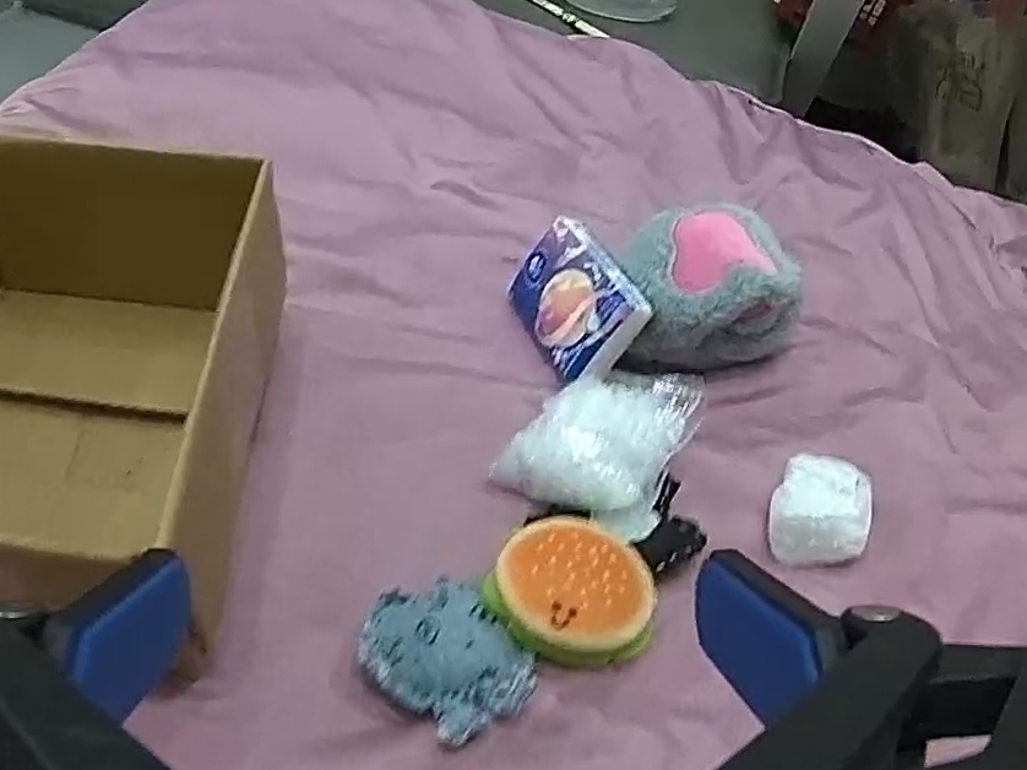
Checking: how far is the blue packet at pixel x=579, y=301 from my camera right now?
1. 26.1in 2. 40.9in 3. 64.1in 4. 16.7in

4

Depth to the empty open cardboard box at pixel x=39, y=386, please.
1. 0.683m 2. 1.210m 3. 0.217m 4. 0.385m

4

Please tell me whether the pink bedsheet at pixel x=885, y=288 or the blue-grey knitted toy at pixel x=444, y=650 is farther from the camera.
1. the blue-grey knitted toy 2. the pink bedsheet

2

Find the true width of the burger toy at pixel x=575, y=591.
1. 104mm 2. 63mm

2

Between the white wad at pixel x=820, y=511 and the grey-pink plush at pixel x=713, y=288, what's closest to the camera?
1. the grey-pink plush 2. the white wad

2

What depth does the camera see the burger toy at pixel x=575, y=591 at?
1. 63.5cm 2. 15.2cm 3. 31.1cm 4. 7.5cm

3

